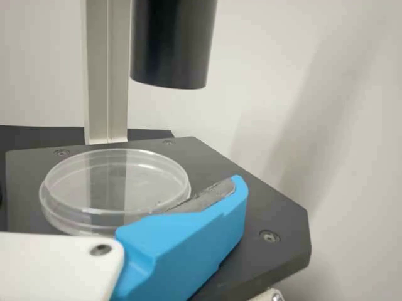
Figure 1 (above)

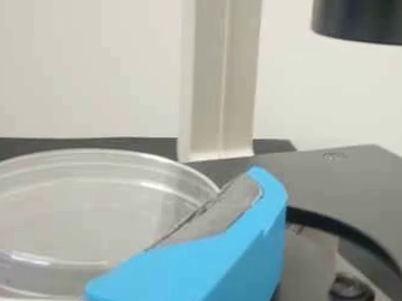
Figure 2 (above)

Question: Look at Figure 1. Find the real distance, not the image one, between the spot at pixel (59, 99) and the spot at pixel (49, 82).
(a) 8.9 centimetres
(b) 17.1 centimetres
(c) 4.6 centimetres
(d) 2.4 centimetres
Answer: c

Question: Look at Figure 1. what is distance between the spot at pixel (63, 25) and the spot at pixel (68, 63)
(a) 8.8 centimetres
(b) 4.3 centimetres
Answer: a

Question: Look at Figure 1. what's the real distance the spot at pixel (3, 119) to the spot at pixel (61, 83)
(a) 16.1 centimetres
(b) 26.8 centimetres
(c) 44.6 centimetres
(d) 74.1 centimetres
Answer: a

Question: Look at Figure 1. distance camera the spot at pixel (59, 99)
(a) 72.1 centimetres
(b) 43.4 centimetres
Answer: a

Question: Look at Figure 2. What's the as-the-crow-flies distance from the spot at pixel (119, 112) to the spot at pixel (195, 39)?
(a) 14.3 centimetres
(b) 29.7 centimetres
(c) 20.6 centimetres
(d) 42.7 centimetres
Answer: d

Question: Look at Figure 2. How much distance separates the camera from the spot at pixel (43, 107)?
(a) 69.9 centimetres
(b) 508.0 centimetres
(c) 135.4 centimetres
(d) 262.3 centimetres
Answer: a

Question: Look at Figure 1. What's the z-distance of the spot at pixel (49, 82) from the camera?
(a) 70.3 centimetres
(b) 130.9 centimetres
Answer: a

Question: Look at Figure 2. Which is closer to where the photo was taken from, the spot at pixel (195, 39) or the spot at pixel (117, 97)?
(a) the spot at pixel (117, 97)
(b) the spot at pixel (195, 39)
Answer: b

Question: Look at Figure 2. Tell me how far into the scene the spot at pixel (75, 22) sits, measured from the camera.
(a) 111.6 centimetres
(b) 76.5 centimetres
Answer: b

